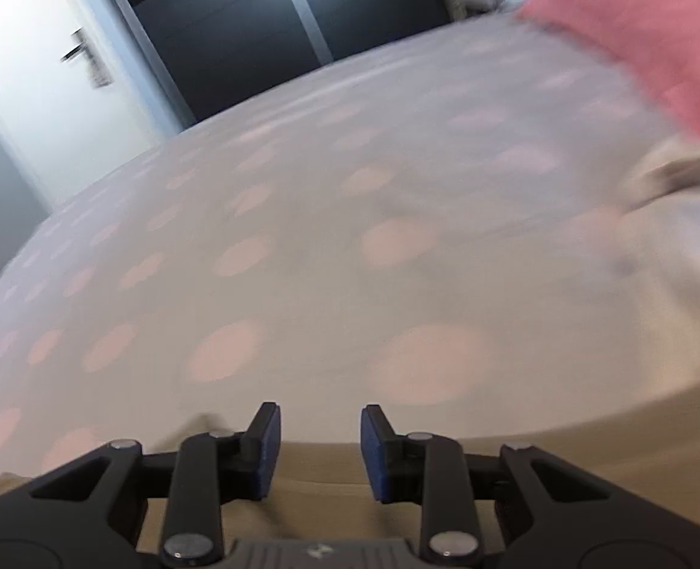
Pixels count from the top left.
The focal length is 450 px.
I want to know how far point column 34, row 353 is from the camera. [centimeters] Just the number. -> 52.6
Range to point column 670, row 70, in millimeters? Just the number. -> 435
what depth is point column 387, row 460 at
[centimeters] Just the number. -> 9.6
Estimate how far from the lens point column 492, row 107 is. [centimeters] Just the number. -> 57.6
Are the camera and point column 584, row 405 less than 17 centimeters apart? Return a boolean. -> False
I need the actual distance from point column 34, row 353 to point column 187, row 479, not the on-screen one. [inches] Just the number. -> 24.2
